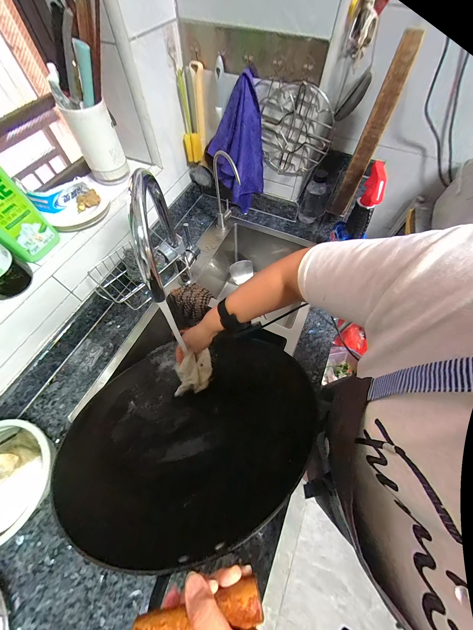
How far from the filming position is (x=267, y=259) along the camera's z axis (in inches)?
43.29

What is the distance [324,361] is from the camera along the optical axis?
0.558m

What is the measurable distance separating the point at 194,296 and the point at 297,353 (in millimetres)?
324

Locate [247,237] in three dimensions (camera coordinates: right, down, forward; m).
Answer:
(0.050, -0.349, 1.002)

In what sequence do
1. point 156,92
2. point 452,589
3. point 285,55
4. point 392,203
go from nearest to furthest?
point 452,589 → point 285,55 → point 156,92 → point 392,203

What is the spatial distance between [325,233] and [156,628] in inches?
34.95

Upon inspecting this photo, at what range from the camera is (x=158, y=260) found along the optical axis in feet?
1.662

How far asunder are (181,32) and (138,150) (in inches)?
11.17

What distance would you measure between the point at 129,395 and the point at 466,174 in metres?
1.221

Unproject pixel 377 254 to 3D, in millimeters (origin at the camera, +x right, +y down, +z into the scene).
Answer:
(145, -62, 229)

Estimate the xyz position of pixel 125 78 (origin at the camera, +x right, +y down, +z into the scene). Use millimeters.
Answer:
(-243, -518, 488)

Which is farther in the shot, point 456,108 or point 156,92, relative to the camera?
point 456,108

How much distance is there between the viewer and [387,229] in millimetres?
1058

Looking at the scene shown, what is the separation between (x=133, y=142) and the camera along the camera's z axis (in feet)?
1.984

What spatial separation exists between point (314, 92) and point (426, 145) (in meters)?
0.539

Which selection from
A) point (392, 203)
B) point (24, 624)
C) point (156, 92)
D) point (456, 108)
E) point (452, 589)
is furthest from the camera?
point (392, 203)

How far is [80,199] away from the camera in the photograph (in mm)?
495

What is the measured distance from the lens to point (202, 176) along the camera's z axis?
768mm

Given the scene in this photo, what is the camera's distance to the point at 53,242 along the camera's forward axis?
47.4cm

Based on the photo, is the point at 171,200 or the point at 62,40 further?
the point at 171,200

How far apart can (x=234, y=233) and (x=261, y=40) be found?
46.4 cm

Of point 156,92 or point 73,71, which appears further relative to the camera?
point 156,92

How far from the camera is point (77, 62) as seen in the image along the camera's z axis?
40.9cm
